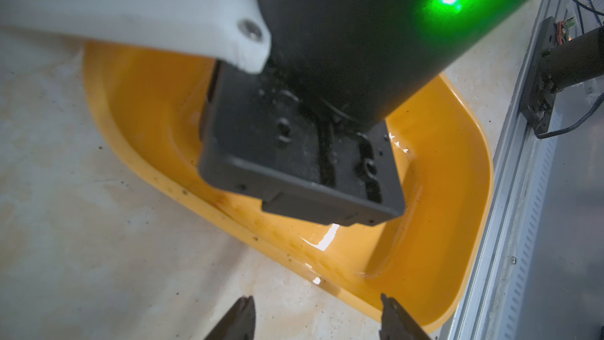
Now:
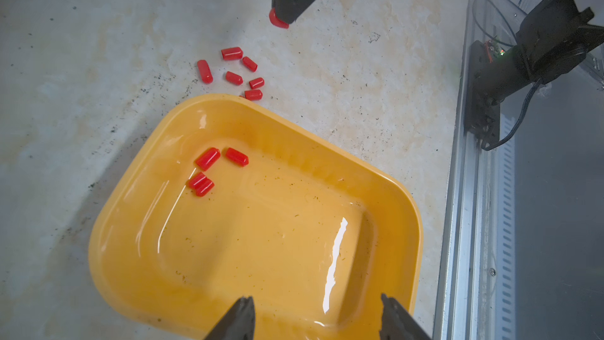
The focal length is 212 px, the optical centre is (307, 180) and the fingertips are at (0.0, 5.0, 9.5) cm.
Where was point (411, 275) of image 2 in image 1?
[471, 242]
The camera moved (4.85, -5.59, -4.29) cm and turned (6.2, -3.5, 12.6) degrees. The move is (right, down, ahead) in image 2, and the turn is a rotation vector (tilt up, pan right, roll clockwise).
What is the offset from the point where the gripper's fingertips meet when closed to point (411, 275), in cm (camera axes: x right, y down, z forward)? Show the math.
Same point in image 1: (471, 242)
Lens distortion: small
Without the rotation = (471, 242) rotated by (-6.2, 3.5, -12.6) degrees = (511, 229)
Disparity in x = 511 − 411 = 100 px
Pixels from centre = 511 − 307 = 204 px
Depth = (focal length × move right − pixels from centre × move ahead) / disparity = (212 × 4.85 − 204 × (-4.29)) / 100 = (1028.2 − (-875.16)) / 100 = 1903.36 / 100 = 19.0 cm
Right of the camera ≈ 9.3 cm
Down from the camera ≈ 8.0 cm
From the fingertips = (right, down, depth) − fingertips = (9.3, 8.0, 19.0) − (0.0, 5.0, 9.5) = (9.3, 3.0, 9.5) cm
Between the fingers? no
